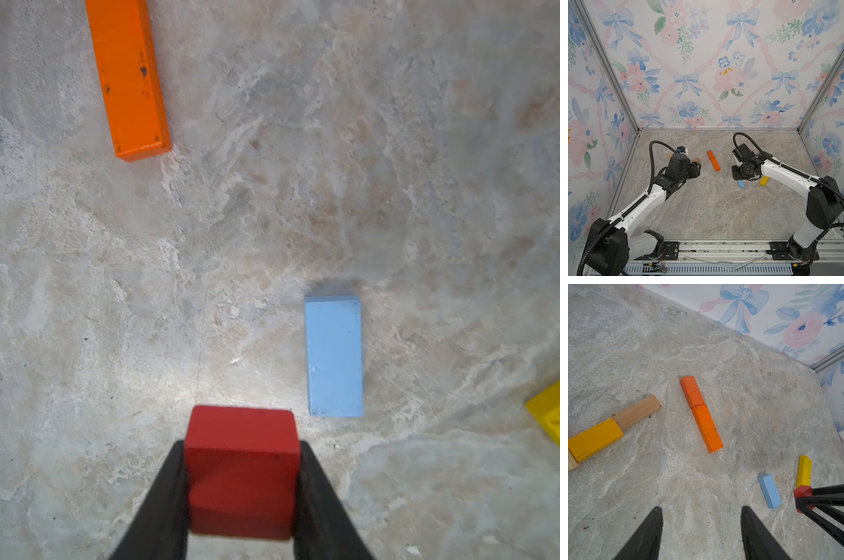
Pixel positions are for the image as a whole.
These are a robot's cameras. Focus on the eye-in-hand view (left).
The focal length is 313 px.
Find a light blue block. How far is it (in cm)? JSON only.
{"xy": [334, 357], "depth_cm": 16.8}
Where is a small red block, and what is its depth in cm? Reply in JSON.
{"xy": [241, 480], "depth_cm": 8.1}
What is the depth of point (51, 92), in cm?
18.8
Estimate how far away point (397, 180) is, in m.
0.167
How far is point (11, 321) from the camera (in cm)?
21.1
